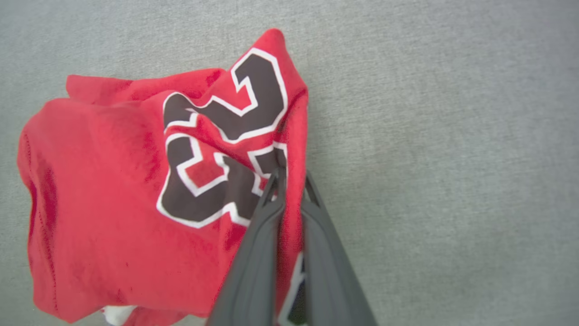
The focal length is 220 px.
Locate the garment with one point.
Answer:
(117, 189)

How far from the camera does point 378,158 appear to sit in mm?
148

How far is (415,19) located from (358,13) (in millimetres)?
42

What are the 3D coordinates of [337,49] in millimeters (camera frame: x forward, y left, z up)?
(163, -36, 83)

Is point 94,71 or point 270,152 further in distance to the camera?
point 94,71

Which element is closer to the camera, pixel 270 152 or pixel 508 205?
pixel 270 152

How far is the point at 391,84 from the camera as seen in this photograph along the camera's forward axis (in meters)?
0.153

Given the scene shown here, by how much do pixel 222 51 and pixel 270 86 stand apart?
107 mm

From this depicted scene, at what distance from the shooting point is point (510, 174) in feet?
0.438

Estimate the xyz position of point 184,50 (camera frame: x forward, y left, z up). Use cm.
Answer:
(18.4, 8.7, 9.3)

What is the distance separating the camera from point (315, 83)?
16.1 centimetres

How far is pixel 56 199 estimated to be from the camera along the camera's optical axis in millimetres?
147

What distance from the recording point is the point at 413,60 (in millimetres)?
153

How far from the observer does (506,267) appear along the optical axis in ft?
0.421

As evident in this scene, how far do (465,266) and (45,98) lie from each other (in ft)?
1.246

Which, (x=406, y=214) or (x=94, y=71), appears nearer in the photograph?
(x=406, y=214)

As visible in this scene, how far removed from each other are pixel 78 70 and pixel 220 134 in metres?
0.213

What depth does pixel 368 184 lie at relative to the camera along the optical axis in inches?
5.81
